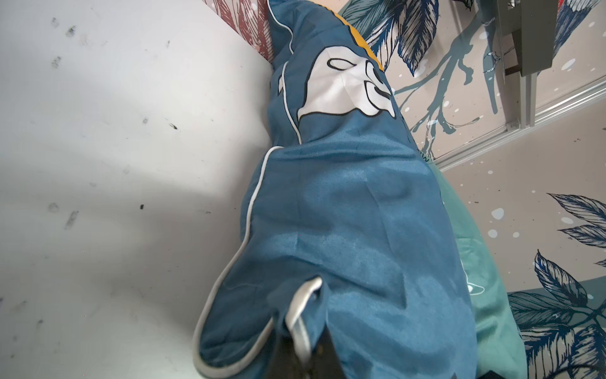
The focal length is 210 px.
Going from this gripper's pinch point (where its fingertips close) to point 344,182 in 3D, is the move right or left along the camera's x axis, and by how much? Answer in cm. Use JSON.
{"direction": "right", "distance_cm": 3.0}

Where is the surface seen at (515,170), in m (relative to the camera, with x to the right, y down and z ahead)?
(0.676, -0.046, 0.670)

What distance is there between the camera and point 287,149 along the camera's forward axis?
0.584 feet

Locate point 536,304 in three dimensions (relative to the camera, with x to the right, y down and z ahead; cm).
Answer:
(61.9, 29.3, 55.8)

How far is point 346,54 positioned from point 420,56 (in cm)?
35.9

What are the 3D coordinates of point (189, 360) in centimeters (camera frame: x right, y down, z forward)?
(-7.7, 11.2, 14.6)

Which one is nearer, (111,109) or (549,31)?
(111,109)

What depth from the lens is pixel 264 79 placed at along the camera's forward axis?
38.3 centimetres

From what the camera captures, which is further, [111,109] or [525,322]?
[525,322]

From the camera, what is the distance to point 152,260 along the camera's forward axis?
0.153m

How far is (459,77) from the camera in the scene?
56.1 cm

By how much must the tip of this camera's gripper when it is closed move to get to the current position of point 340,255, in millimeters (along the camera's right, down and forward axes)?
(21, -15, 20)

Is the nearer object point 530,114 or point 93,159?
point 93,159

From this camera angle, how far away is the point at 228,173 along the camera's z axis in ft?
0.769

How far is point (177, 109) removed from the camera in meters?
0.220

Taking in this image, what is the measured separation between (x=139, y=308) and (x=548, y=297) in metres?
0.871

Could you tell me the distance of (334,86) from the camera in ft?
0.733

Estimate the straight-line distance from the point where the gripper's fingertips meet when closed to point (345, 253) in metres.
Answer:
0.036

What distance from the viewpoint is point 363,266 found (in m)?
0.115

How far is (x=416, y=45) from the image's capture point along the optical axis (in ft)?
1.599

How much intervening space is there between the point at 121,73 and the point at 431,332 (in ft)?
0.979

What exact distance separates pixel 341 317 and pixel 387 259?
47 mm

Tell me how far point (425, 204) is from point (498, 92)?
693 mm

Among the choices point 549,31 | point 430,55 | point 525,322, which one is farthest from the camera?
point 525,322

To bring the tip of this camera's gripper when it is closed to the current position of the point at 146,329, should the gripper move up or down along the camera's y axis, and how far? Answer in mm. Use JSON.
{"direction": "down", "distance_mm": 36}

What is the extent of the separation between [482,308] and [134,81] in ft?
1.892

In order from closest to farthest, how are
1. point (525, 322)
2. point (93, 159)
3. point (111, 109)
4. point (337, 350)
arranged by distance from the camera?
point (337, 350), point (93, 159), point (111, 109), point (525, 322)
